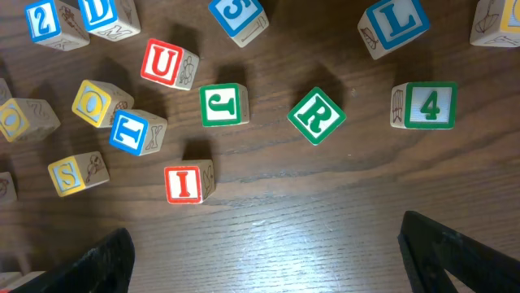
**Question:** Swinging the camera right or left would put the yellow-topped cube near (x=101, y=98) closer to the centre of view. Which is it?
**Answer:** Left.

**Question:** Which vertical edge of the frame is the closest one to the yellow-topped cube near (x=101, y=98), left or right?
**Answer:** Left.

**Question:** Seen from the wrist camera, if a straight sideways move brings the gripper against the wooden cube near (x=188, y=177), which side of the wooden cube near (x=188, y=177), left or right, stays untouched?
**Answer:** Left.

